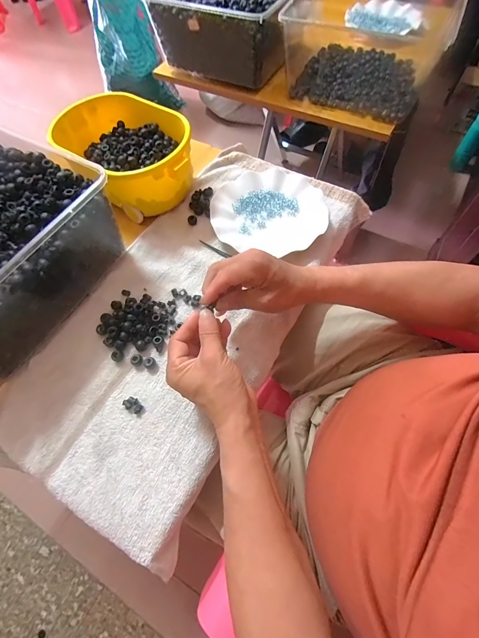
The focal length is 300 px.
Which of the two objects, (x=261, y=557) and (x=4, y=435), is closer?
(x=261, y=557)

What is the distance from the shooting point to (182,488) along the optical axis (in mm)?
340

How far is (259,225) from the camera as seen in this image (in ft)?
1.640

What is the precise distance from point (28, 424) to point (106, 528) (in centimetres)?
16.3

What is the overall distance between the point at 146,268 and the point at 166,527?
0.348 m

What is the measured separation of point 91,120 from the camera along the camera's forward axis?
1.763ft

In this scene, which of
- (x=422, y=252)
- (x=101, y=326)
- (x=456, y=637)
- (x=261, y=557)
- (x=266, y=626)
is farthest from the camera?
(x=422, y=252)

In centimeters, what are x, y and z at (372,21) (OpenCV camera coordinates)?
(32.7, -73.4, 74.7)

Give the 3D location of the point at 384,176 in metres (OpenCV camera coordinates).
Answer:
(0.550, -0.542, 1.149)

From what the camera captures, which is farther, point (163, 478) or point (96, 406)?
point (96, 406)

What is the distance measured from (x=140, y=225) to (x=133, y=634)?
2.829 feet

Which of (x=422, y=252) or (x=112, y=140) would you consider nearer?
(x=112, y=140)

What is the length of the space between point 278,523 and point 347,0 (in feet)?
4.044

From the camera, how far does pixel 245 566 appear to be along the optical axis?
25.7cm

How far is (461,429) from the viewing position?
241 mm

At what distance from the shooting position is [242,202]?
0.513 m

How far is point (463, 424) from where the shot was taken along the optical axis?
0.242m

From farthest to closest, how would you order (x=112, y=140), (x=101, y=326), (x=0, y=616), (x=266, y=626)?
(x=0, y=616), (x=112, y=140), (x=101, y=326), (x=266, y=626)

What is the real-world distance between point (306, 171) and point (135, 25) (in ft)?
2.798

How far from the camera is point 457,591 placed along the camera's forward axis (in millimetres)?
183

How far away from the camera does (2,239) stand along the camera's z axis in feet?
1.258

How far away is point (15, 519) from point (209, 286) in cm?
89.0

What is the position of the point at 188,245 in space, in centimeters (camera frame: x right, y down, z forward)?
(-8.3, -12.0, 49.6)
